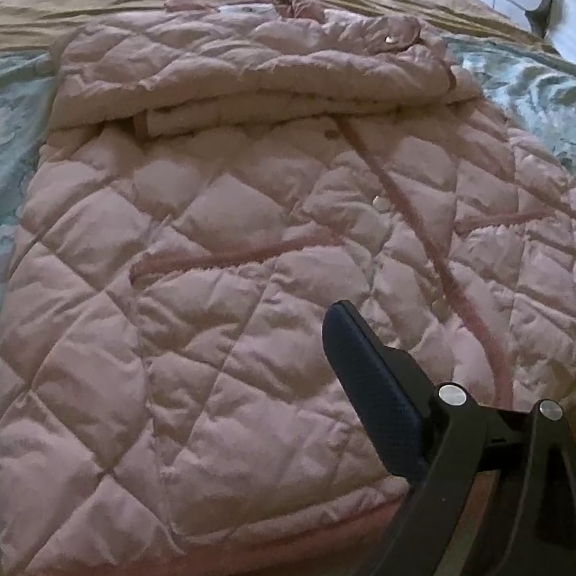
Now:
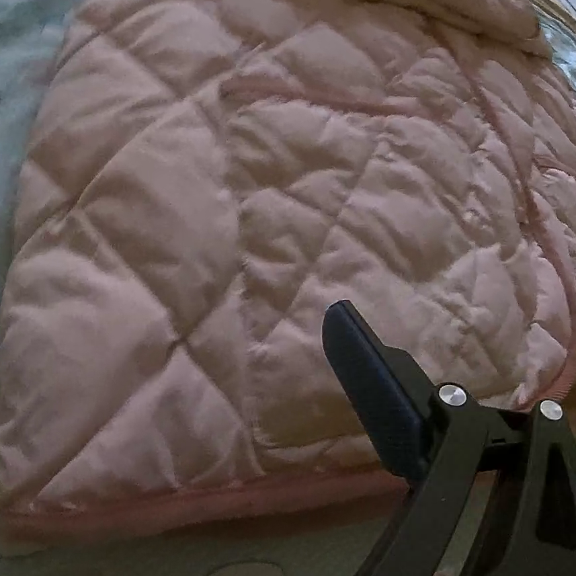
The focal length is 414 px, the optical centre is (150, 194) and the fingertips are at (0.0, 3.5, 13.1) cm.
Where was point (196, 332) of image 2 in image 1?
[119, 464]
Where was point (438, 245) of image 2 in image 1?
[318, 367]
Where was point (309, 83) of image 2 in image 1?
[207, 244]
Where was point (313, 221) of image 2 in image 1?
[201, 373]
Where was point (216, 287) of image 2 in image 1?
[129, 433]
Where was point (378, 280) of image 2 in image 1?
[258, 408]
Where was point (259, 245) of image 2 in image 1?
[162, 398]
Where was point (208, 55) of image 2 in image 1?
[120, 244]
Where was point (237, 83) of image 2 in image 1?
[143, 265]
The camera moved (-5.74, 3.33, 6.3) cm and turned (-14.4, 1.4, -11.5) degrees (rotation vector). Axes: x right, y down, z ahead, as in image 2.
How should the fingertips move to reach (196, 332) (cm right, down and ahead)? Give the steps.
In image 1: (119, 464)
Lens distortion: too large to triangulate
Depth ≈ 12.9 cm
Right of the camera ≈ 1.5 cm
Down from the camera ≈ 4.5 cm
From the fingertips = (right, down, depth) - fingertips = (1.5, 4.5, 12.9) - (0.0, 3.5, 13.1) = (1.5, 1.0, -0.2) cm
Between the fingers? yes
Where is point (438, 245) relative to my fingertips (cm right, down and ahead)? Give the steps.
In image 1: (318, 367)
Lens distortion: too large to triangulate
Depth ≈ 15.2 cm
Right of the camera ≈ 12.9 cm
Down from the camera ≈ 2.3 cm
From the fingertips = (right, down, depth) - fingertips = (12.9, 2.3, 15.2) - (0.0, 3.5, 13.1) = (12.9, -1.2, 2.1) cm
Between the fingers? no
